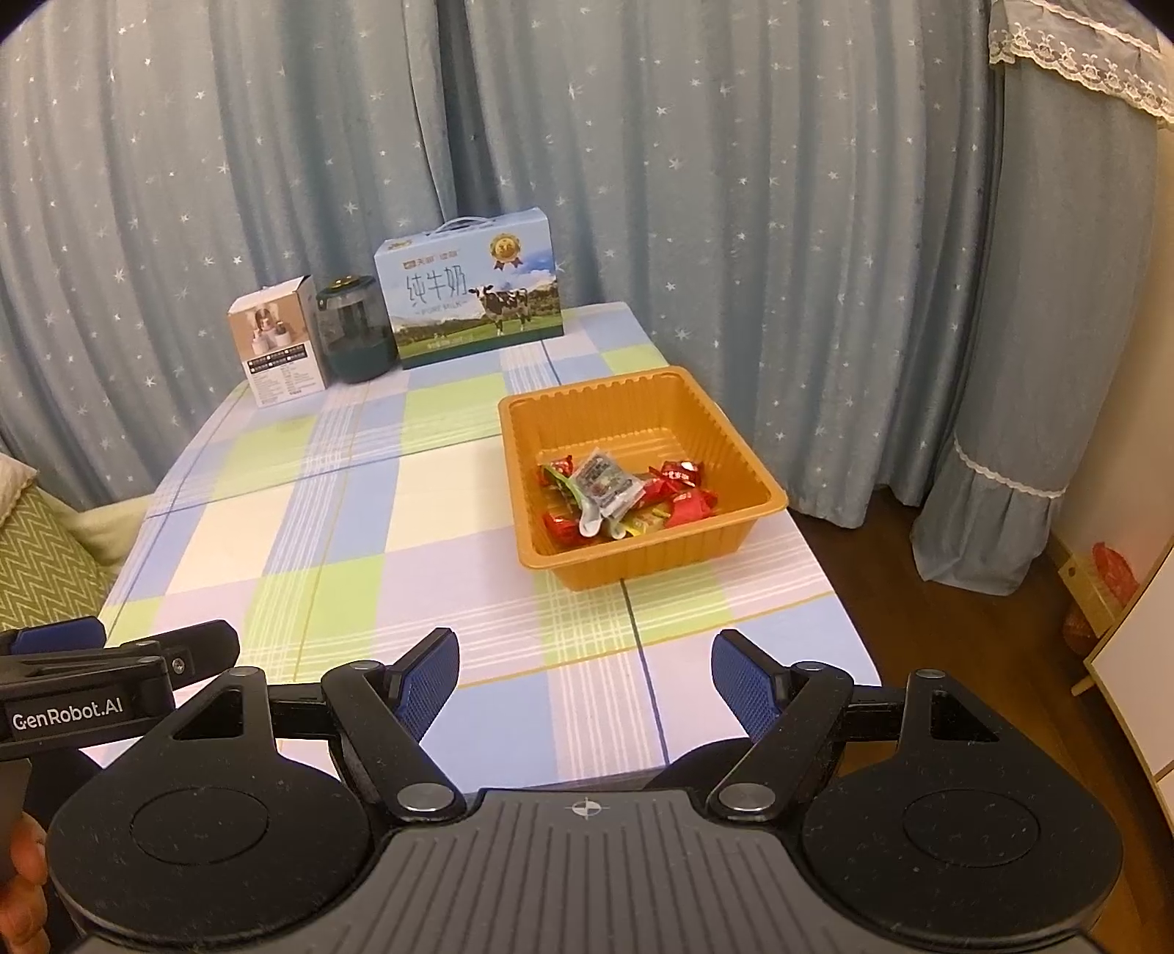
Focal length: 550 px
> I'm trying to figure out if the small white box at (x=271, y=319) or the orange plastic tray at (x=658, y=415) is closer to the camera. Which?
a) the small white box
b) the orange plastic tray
b
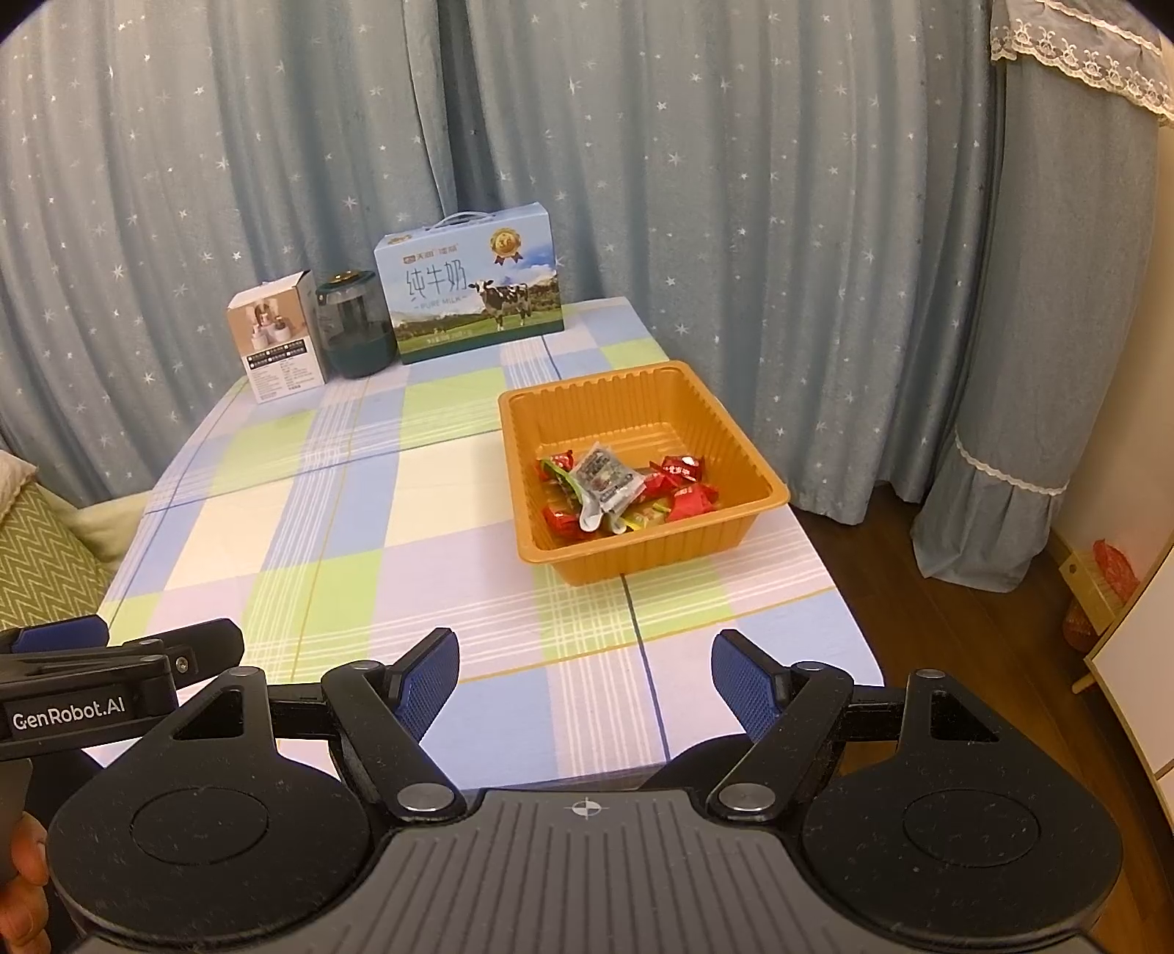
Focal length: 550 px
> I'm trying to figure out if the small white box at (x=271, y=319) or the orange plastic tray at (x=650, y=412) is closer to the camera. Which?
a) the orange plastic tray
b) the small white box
a
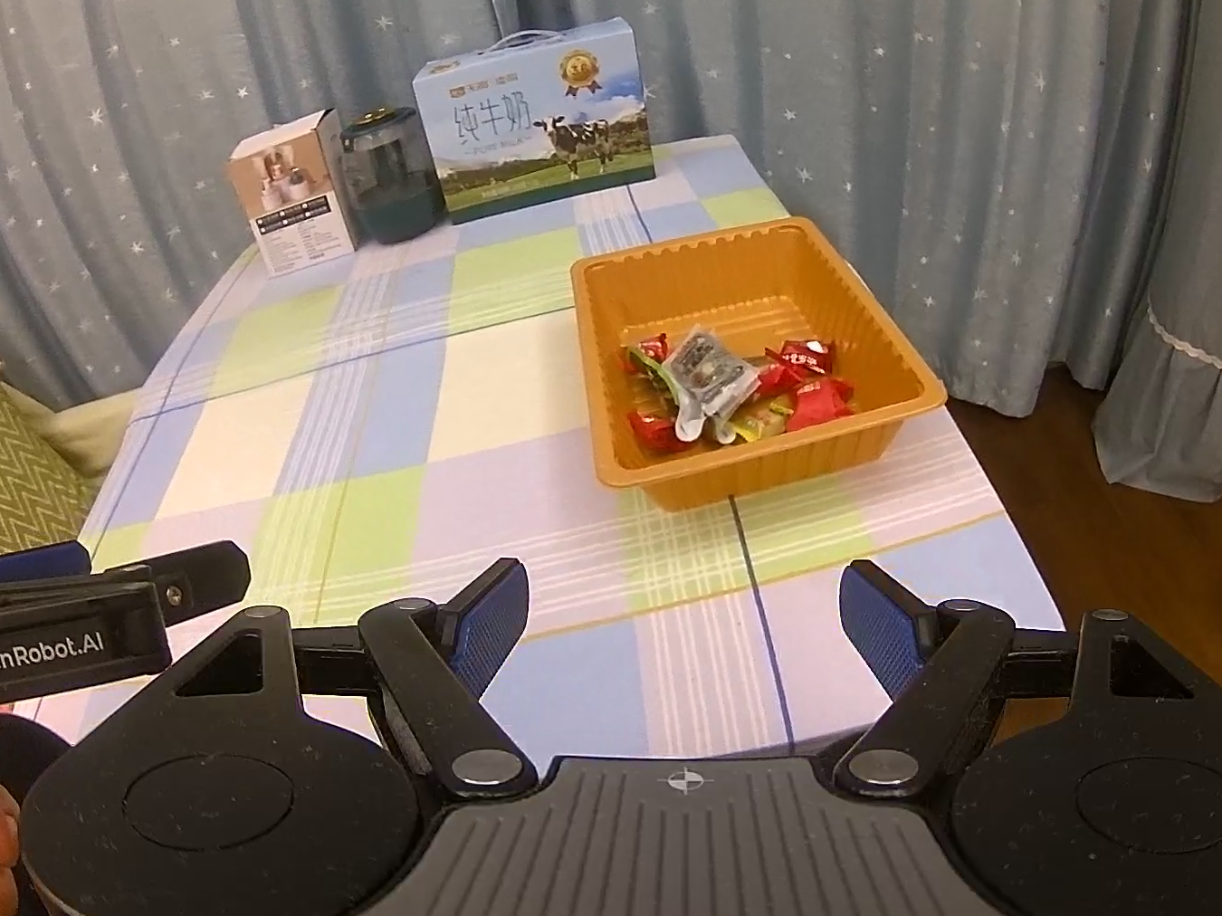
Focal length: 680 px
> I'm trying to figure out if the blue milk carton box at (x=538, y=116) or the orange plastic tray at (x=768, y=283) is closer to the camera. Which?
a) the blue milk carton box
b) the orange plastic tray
b
